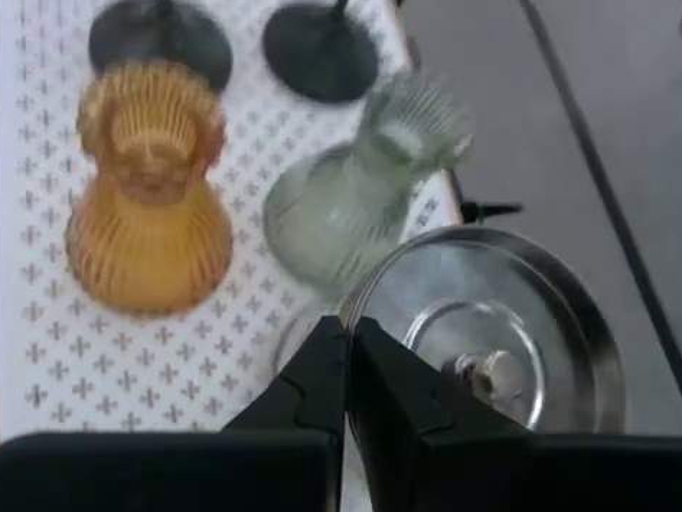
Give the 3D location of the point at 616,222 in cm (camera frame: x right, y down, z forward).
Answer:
(100.4, -12.1, 179.3)

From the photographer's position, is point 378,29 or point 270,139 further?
point 378,29

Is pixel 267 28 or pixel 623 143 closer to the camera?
pixel 267 28

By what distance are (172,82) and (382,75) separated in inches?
7.03

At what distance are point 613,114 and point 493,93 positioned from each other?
57.5cm

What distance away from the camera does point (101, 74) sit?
0.214 metres

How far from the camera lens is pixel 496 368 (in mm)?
126

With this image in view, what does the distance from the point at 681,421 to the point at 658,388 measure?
11.7 cm

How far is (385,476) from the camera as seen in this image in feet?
0.241

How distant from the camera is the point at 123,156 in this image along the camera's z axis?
0.127m

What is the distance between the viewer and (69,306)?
17.8 centimetres

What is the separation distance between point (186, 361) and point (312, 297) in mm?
63

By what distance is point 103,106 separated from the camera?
12.2cm

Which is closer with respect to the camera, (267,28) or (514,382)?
(514,382)

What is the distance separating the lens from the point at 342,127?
0.260 meters

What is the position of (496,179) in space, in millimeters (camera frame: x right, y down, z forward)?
(537, -265, 1677)

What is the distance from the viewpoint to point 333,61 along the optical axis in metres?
0.264

